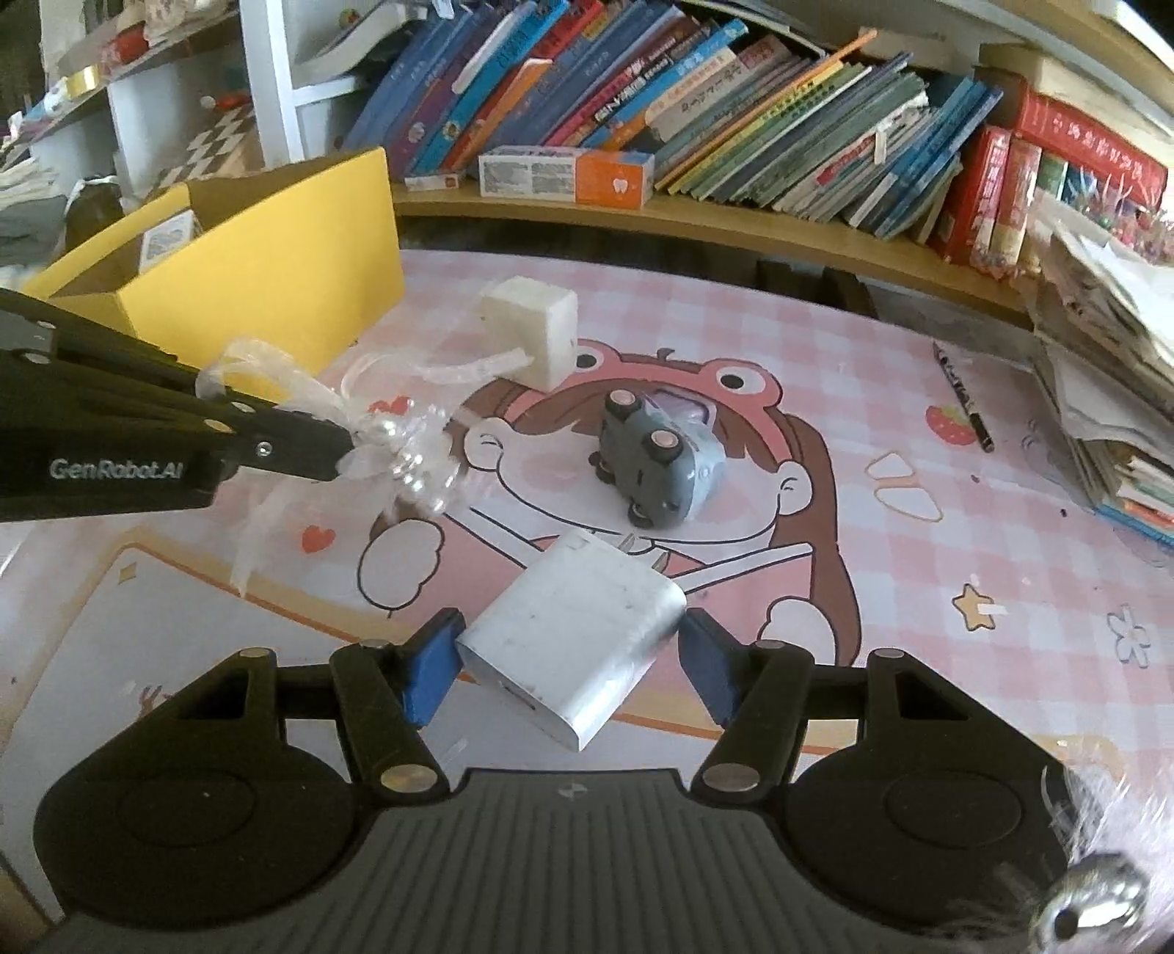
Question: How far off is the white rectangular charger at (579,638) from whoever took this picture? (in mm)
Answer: Approximately 127 mm

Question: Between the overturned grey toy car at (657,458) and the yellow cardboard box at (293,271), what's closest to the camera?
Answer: The overturned grey toy car

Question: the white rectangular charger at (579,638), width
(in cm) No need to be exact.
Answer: Approximately 4 cm

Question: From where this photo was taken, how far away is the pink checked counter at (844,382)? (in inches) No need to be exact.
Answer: Approximately 12 in

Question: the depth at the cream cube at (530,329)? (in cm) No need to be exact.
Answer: Approximately 27 cm

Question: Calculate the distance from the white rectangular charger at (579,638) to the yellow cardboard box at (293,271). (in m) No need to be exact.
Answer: Approximately 0.27 m

